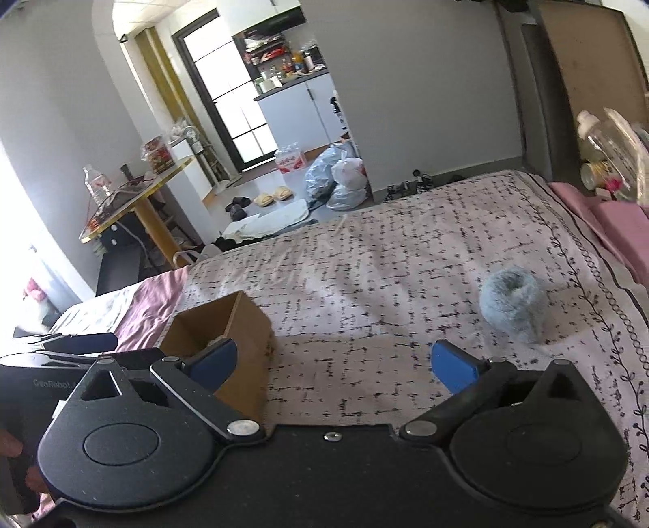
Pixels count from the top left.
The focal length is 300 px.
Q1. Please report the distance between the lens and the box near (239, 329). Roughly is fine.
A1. Around 39 cm

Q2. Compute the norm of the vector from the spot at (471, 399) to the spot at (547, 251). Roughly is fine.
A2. Around 44 cm

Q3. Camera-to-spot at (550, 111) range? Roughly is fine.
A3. Around 49 cm

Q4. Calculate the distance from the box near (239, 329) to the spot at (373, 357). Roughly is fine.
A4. Around 18 cm

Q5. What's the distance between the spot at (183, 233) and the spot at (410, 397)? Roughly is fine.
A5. Around 187 cm

